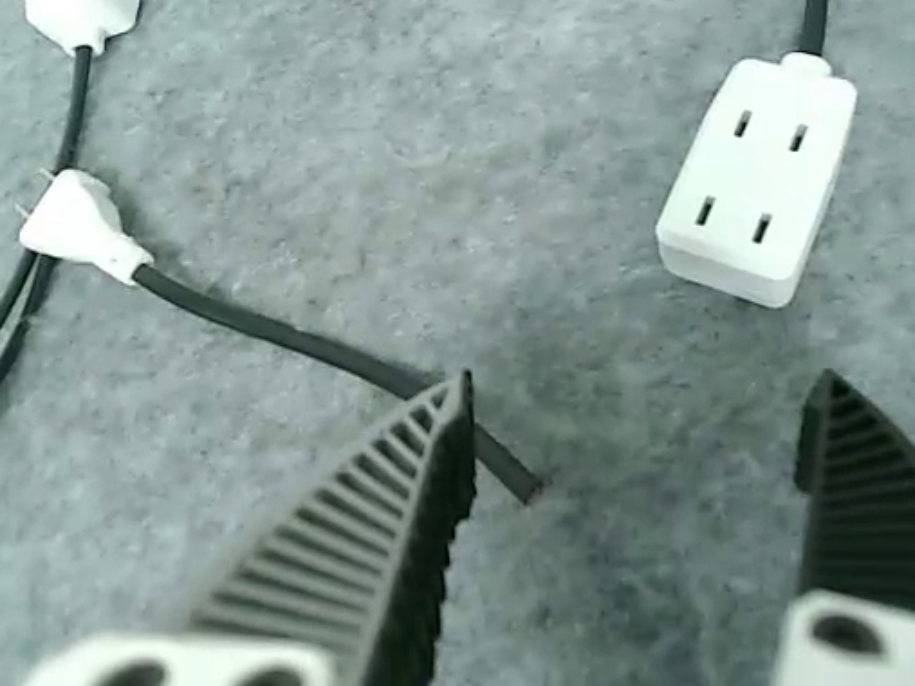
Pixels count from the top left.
<question>What's the minimum gripper opening that fits around the white double outlet? In inches, please. Roughly is fine.</question>
<answer>Around 1in</answer>
<question>Need to know how long the white double outlet is before moving on. In inches, please. Roughly is fine.</question>
<answer>Around 2in</answer>
<question>How much distance lies between the loose plug located at (76, 221) and the white double outlet located at (758, 181), point to point? In inches, please. Roughly is fine.</question>
<answer>Around 6in</answer>
<question>Which one's further back, the loose plug or the white double outlet?</question>
<answer>The loose plug</answer>
